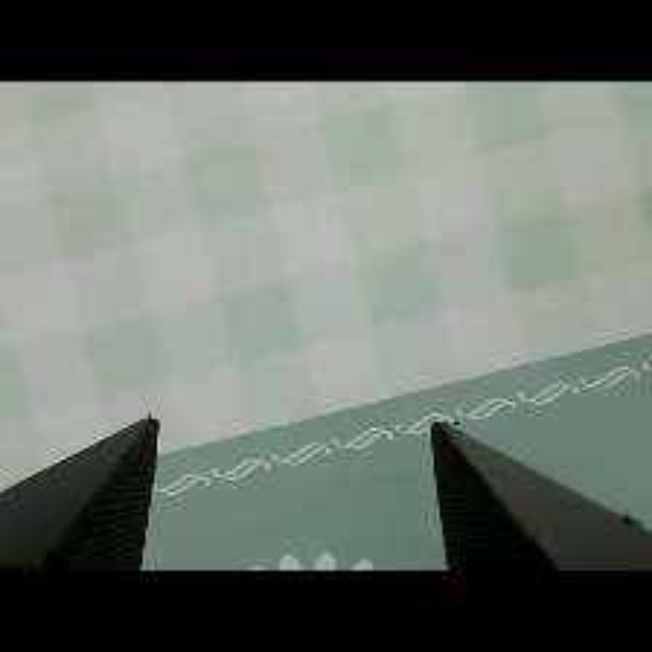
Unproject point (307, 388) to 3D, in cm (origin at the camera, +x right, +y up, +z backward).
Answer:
(0.2, -2.8, -38.2)

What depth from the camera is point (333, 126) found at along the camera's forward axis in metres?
0.378

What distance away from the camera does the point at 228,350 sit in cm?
38.2

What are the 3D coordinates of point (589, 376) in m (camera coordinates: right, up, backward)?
(0.156, -0.022, -0.381)

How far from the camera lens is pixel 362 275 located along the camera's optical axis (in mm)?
380

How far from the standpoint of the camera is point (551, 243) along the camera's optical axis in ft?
1.241

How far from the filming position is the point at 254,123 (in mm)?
379

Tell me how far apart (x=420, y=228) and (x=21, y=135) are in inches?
8.78

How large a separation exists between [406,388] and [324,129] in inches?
5.81

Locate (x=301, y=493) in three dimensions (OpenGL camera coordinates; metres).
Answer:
(-0.001, -0.086, -0.384)

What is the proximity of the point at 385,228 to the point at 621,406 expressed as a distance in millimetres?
161

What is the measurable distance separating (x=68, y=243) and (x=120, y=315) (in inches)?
1.93

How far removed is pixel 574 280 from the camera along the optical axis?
37.9 centimetres

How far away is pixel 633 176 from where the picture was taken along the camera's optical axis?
377 mm

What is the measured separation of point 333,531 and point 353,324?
0.374 ft

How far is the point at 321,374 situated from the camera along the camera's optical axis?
38.2 cm

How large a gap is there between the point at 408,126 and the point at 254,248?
0.349 ft

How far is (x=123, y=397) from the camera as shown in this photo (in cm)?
38.4
